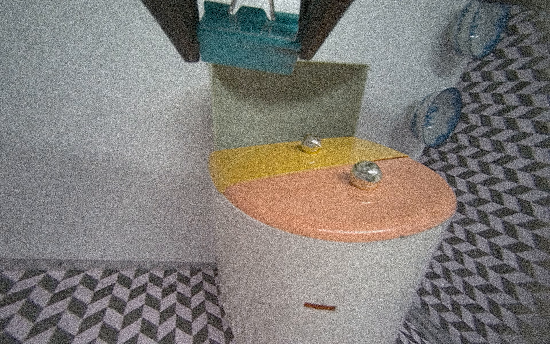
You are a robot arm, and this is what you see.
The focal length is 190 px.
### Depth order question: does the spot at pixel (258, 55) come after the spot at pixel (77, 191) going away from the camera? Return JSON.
{"estimate": false}

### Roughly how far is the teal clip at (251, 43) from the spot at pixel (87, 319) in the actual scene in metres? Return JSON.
{"estimate_m": 0.396}

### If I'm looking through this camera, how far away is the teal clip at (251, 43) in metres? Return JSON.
{"estimate_m": 0.084}

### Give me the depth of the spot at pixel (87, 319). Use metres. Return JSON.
{"estimate_m": 0.269}

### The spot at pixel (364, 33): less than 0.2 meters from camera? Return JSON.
{"estimate": false}

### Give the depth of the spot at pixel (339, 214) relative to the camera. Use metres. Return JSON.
{"estimate_m": 0.122}

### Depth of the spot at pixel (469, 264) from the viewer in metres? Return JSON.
{"estimate_m": 0.431}

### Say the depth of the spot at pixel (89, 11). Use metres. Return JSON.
{"estimate_m": 0.218}

